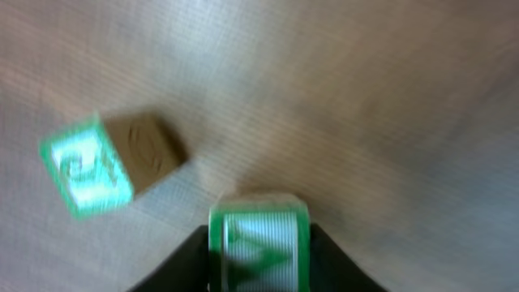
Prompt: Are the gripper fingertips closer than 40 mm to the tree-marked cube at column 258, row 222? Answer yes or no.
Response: yes

